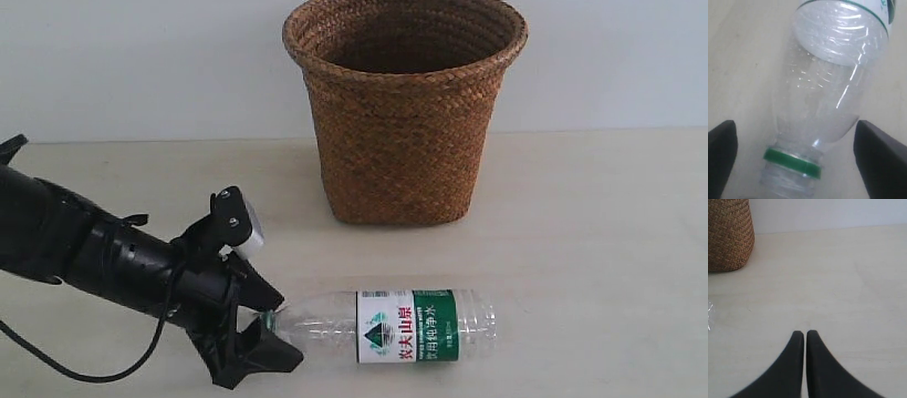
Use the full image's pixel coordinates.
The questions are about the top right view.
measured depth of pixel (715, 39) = 16.3 centimetres.
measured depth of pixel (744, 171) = 13.4 centimetres.
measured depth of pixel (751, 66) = 15.8 centimetres.
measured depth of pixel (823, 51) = 16.3 centimetres.
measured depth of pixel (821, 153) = 14.2 centimetres.
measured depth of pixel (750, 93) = 15.1 centimetres.
